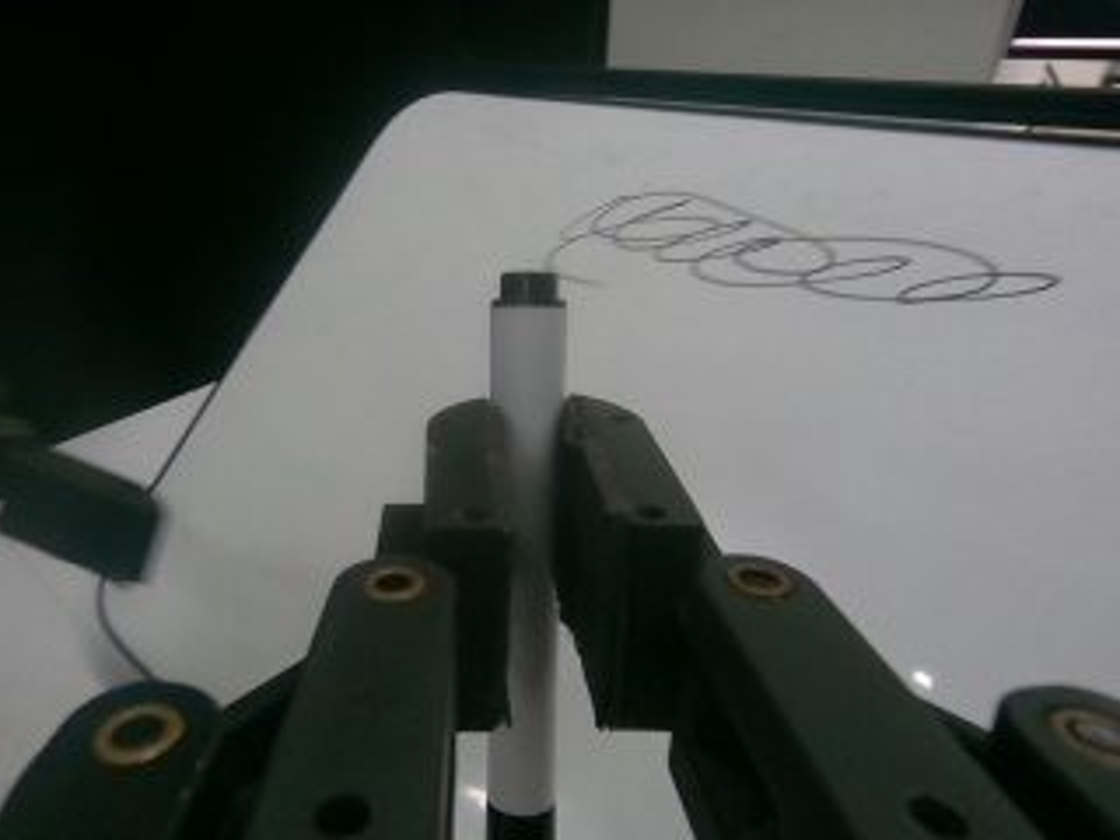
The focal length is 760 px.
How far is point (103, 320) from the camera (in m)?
0.597
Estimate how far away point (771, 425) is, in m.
0.225
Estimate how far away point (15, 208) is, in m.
0.536
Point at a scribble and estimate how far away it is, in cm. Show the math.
Position in the image: (810, 264)
Edges: (581, 220), (1041, 290)
Size in pixels = sqrt((1041 - 581)**2 + (290 - 220)**2) = 465 px
Actual size ~ 14.7 cm
Depth = focal length * actual size / size in pixels = 760 * 14.7 / 465 = 24.0 cm
